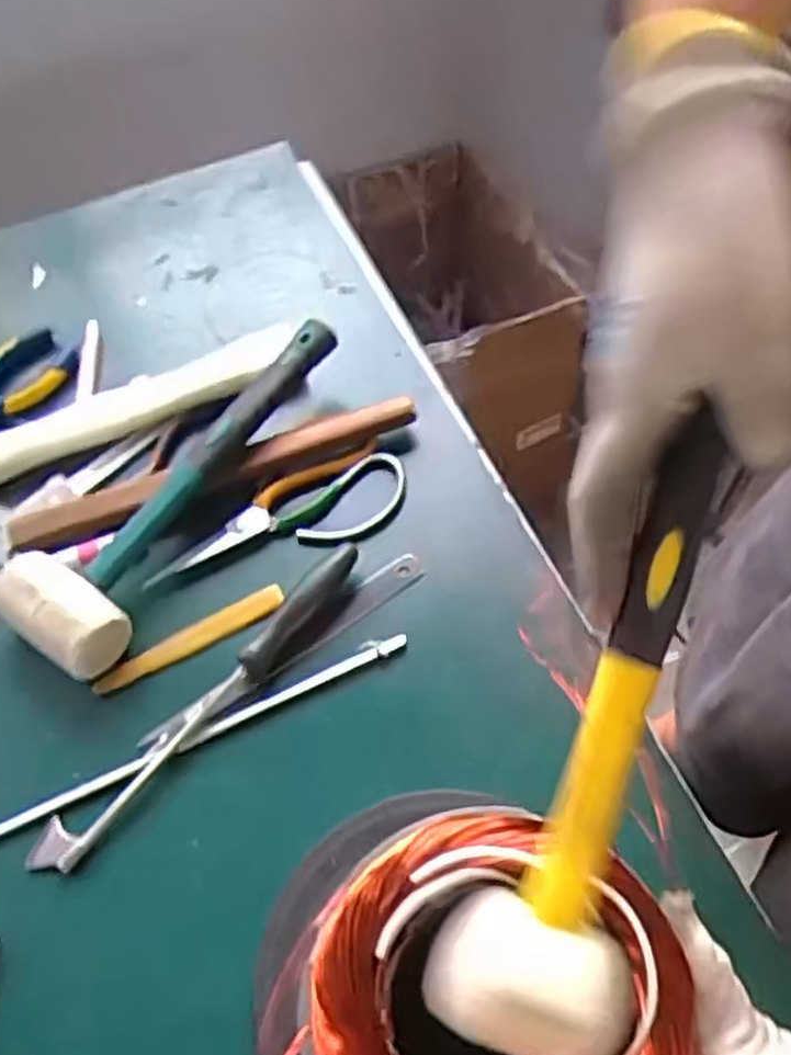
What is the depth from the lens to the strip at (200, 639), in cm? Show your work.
Edge pixels: (92, 690), (284, 593)
True span across the view ~ 13.7 cm
Span in the image = sqrt((284 - 92)**2 + (690 - 593)**2) = 215 px
Focal length ~ 860 px
Distance from the camera = focal length * true span / span in the image = 860 * 13.7 / 215 = 54.8 cm
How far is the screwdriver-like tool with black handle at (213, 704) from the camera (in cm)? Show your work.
Edge pixels: (34, 870), (358, 555)
True span across the view ~ 27.4 cm
Span in the image = sqrt((358 - 34)**2 + (870 - 555)**2) = 452 px
Distance from the camera = focal length * true span / span in the image = 860 * 27.4 / 452 = 52.1 cm
